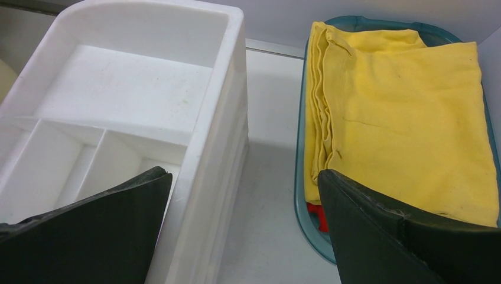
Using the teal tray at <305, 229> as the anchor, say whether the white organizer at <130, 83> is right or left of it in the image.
Left.

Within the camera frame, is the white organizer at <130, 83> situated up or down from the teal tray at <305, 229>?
Up.

